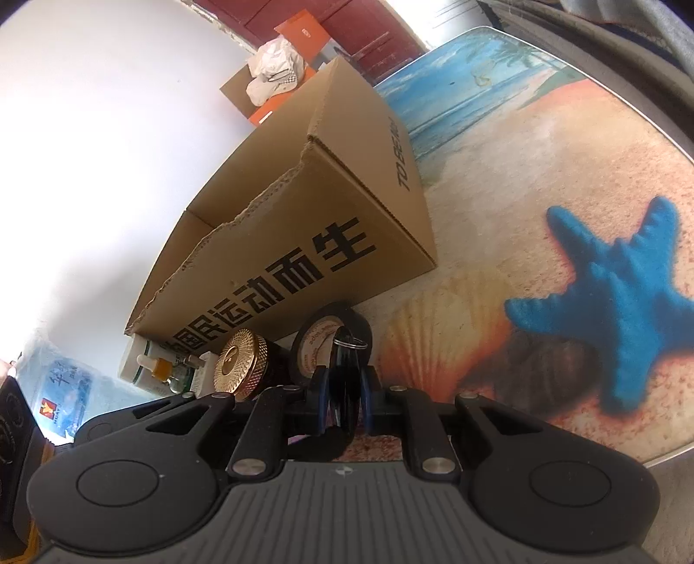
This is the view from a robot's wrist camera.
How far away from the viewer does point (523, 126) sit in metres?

0.198 metres

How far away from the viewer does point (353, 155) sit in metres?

0.158 metres

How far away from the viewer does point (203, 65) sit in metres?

1.250 metres

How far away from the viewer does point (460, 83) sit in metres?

0.293 metres

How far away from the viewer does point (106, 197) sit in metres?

0.817 metres

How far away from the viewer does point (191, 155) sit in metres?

1.117 metres

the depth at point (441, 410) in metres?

0.087 metres

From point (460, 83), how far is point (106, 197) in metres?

1.051 metres

